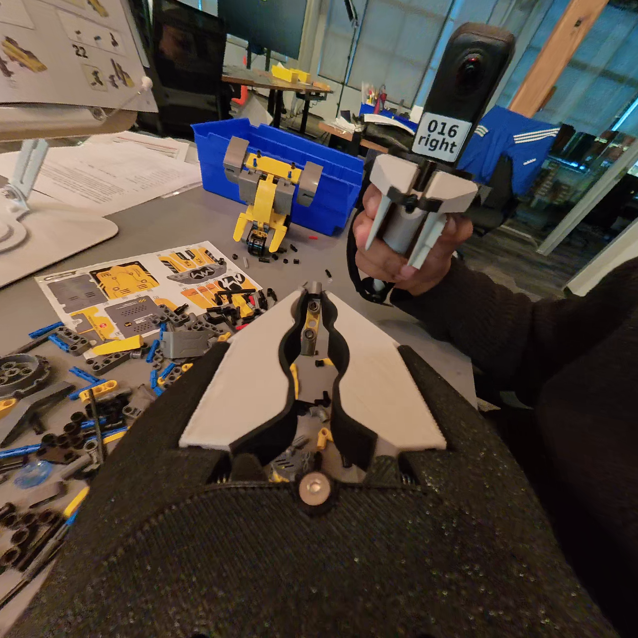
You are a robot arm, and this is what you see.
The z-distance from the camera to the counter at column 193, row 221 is 42.8 cm.
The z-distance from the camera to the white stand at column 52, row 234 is 31.8 cm.
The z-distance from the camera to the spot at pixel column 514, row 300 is 32.4 cm.
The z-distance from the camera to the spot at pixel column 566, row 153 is 410.0 cm.
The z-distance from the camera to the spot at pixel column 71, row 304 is 26.3 cm.
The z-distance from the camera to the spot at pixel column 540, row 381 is 31.3 cm.
